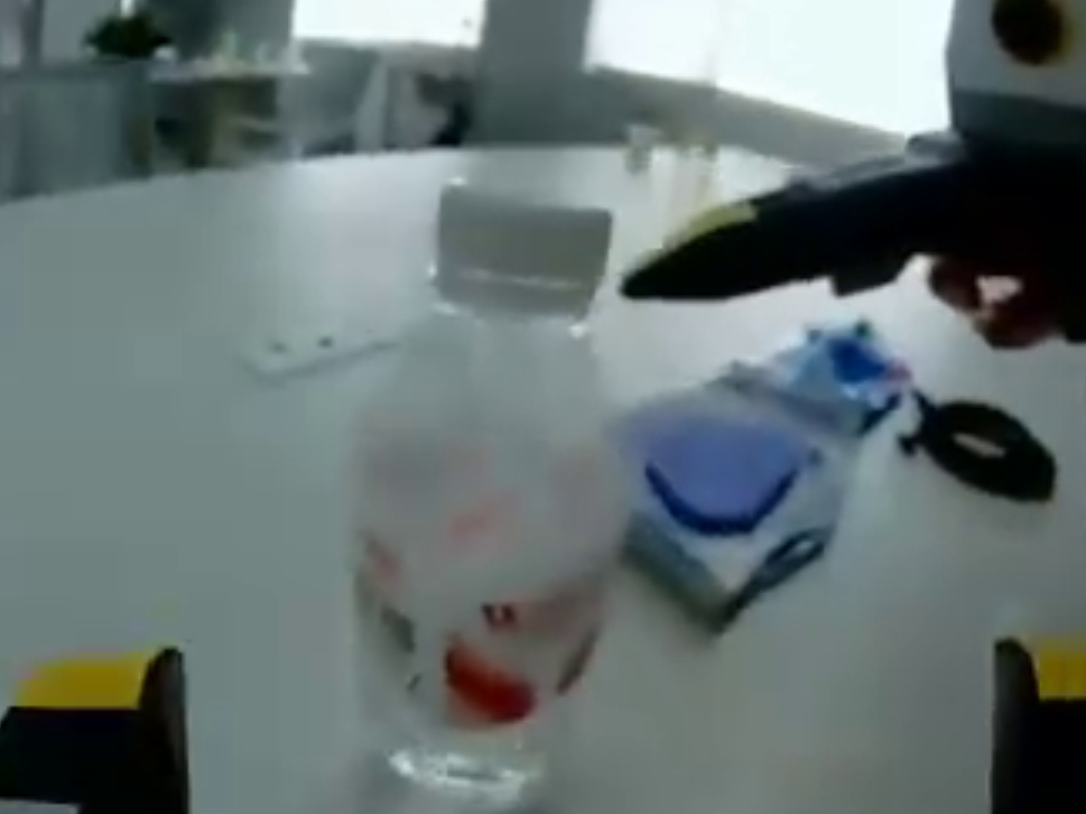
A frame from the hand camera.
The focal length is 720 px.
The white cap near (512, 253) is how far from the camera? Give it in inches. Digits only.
4.7
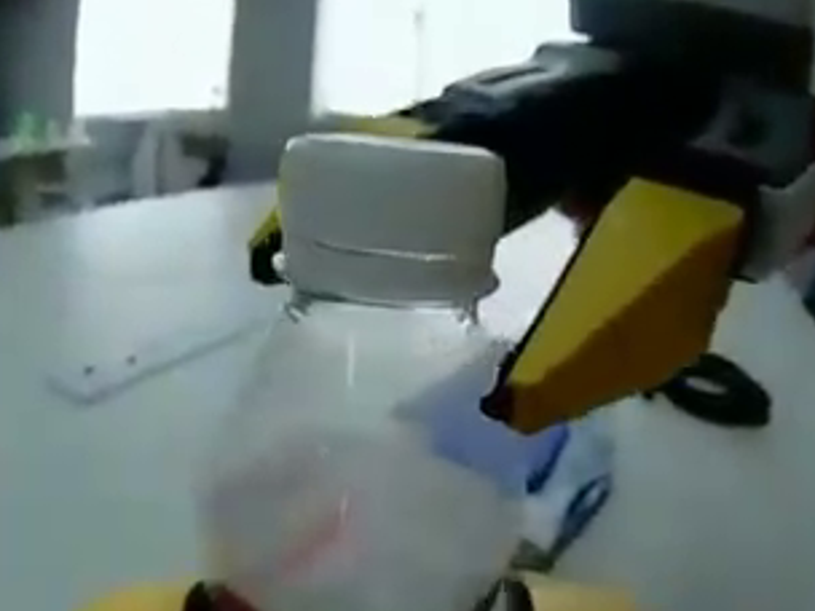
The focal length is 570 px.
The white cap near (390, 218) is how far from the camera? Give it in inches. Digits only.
2.7
